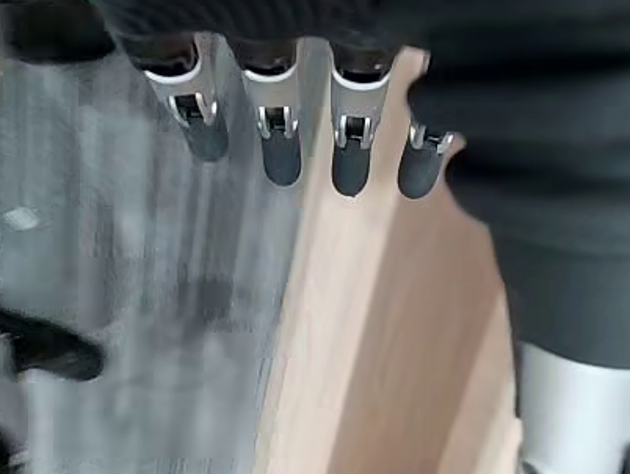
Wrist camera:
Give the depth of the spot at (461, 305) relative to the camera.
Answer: 709mm
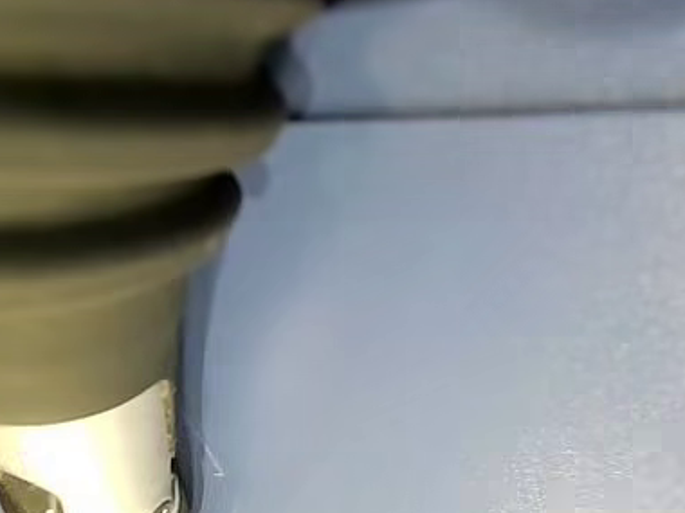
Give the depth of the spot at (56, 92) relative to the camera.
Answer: 69mm
